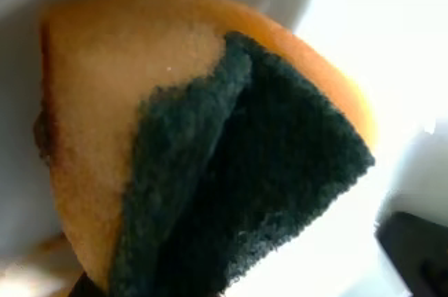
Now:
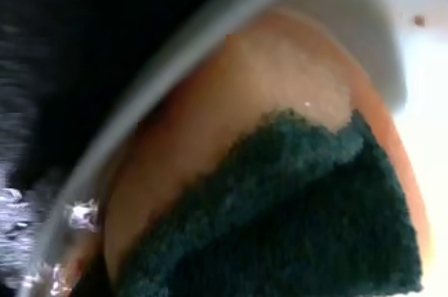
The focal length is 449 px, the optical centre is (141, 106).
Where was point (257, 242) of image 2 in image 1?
moved
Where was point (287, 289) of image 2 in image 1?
moved
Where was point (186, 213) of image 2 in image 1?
moved
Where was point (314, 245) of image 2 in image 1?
moved
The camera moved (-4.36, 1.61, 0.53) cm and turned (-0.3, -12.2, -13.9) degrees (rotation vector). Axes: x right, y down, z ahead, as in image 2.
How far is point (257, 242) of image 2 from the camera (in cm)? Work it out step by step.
Match in image 1: it moved, so can't triangulate
Depth by eye ~ 7.6 cm
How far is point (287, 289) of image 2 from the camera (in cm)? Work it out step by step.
Match in image 1: it moved, so can't triangulate
Depth by eye ~ 7.6 cm
